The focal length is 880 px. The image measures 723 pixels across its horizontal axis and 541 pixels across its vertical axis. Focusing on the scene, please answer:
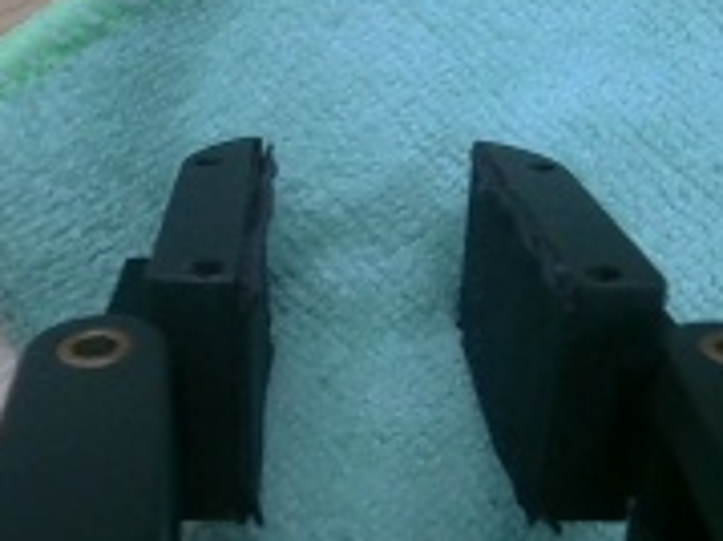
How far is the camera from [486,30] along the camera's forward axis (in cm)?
12.0

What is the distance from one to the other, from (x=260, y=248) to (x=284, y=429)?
2.3cm

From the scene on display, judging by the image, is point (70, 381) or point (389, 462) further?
point (389, 462)

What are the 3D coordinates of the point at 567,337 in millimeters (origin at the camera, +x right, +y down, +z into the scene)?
(17, 6, 75)

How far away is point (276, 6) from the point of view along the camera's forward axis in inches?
4.57

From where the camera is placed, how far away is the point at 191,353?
76 millimetres

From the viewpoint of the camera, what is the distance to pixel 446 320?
0.338ft

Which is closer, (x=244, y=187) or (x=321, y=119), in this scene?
(x=244, y=187)

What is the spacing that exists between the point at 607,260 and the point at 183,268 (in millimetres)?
37

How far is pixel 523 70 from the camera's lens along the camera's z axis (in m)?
0.118

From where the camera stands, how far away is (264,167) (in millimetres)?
97

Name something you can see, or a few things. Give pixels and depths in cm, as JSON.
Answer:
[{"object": "green cloth", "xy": [583, 50], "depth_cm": 12.0}]

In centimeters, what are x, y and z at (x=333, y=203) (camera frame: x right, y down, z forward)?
(-0.4, -0.8, 10.6)

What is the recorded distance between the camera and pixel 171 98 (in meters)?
0.108

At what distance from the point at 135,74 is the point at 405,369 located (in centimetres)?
5.0

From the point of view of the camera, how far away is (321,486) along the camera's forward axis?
9.5cm

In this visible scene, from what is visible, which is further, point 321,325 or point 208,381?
point 321,325
